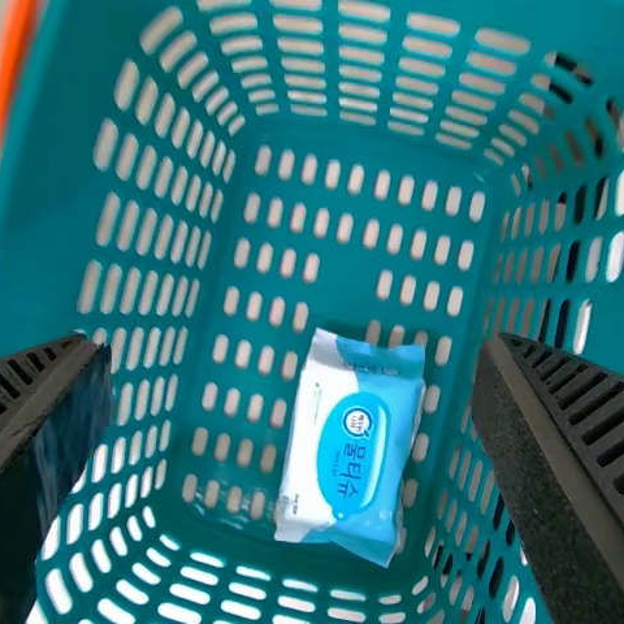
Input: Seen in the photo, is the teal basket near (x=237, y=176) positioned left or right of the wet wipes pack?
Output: left
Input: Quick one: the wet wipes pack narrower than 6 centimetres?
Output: no
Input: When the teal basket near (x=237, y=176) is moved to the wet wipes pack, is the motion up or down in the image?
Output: down
